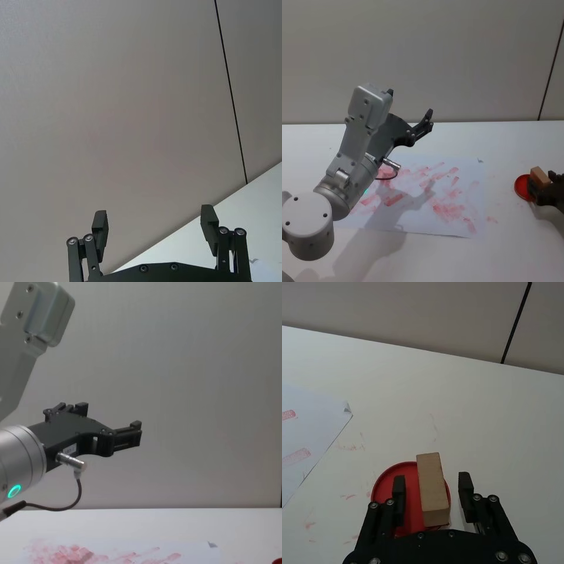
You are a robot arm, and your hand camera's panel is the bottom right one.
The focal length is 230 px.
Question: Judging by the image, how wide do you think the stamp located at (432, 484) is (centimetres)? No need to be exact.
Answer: Side to side, the width of the stamp located at (432, 484) is about 2 cm.

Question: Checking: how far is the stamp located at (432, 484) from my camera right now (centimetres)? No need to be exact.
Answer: From the viewpoint of this photo, the stamp located at (432, 484) is 16 cm away.

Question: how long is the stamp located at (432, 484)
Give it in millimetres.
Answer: A ruler laid along the stamp located at (432, 484) would read about 50 mm.

